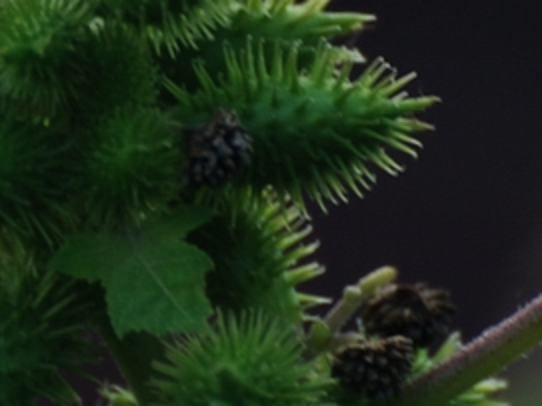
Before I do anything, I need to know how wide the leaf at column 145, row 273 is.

0.011m.

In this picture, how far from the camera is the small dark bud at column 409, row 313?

0.190m.

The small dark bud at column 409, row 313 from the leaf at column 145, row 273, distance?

0.027m.

